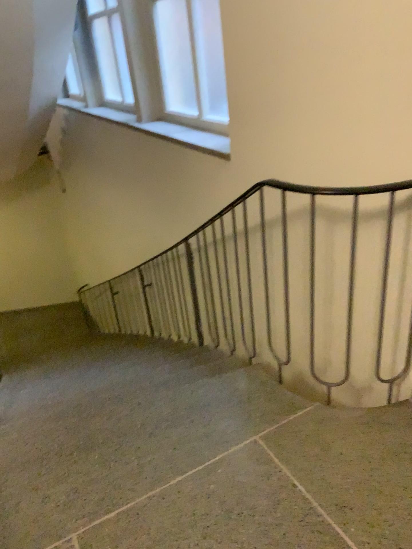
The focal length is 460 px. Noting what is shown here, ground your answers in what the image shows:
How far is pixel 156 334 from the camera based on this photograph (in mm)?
4531

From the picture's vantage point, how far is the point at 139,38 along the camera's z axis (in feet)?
12.2

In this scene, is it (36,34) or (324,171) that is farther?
(36,34)

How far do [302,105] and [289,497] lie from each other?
5.04 ft

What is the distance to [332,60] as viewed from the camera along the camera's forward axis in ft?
5.74

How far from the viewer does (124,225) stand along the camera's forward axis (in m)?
4.75

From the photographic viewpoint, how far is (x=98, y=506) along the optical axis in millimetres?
1569

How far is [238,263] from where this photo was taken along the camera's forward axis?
2.89m

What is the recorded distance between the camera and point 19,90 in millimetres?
4246

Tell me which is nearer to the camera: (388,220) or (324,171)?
(388,220)

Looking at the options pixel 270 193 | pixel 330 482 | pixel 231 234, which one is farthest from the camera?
pixel 231 234

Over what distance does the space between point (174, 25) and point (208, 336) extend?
2.29m

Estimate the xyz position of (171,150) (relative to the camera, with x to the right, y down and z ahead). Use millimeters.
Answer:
(-251, -888, 3443)

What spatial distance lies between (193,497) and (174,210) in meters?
2.44

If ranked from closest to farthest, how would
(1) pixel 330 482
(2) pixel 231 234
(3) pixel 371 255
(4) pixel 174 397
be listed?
(1) pixel 330 482 < (3) pixel 371 255 < (4) pixel 174 397 < (2) pixel 231 234

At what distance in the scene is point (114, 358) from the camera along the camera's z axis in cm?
385

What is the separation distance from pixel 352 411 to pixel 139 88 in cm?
317

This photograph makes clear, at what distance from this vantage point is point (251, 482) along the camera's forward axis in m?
1.60

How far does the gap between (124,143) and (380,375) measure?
317 centimetres

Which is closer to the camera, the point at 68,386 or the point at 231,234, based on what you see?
the point at 231,234

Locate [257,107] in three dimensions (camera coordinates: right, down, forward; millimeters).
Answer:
(259, -796, 2266)

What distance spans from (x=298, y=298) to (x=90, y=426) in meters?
1.17

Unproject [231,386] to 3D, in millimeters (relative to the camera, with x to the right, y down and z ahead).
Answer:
(120, 531, 2072)
